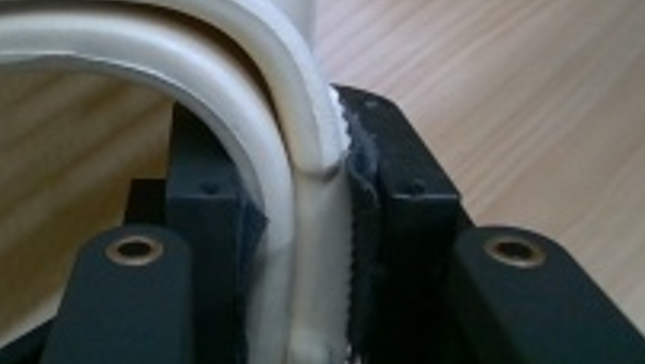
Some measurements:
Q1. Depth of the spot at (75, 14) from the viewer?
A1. 0.075 m

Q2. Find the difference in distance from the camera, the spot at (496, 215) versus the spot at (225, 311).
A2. 0.154 m

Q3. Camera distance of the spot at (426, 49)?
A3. 0.248 m

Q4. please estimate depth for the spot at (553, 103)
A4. 0.256 m

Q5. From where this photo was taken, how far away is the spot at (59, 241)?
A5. 0.186 m

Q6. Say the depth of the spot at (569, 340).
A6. 0.064 m

